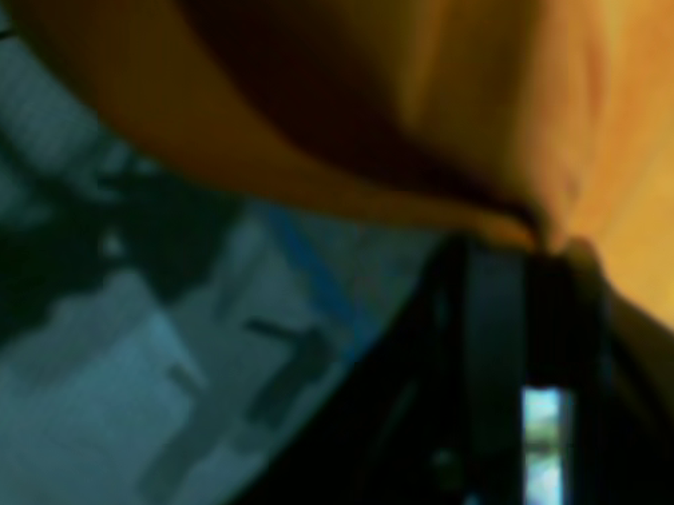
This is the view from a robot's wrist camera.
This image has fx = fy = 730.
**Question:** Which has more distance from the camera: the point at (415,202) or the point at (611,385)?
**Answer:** point at (415,202)

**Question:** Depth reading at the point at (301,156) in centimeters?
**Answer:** 11.8

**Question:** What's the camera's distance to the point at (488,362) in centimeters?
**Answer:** 9.1

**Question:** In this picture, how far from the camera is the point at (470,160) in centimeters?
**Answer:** 11.1

